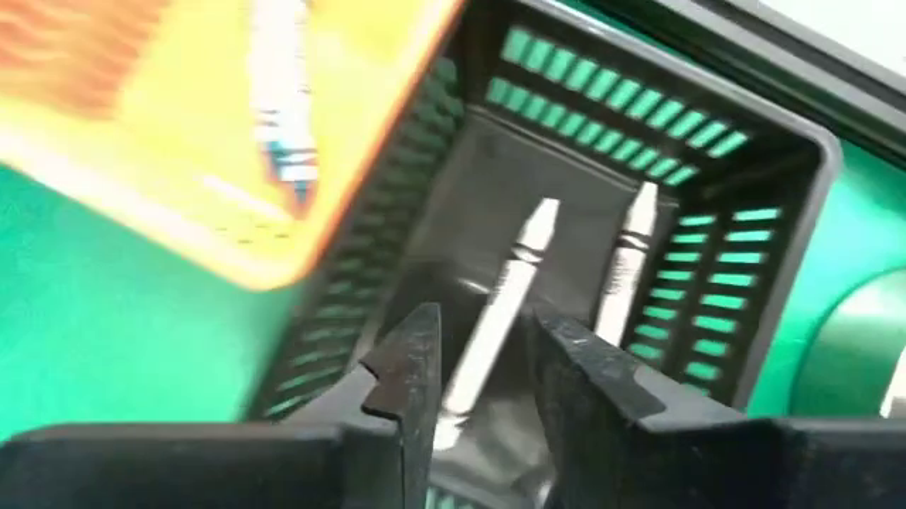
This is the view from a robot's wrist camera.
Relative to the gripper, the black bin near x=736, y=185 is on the right.
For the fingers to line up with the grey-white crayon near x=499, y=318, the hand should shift 0.6 centimetres to the right.
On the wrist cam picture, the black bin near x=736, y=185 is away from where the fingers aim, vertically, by 2.4 centimetres up.
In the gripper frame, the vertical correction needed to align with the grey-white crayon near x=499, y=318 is 2.3 centimetres down.
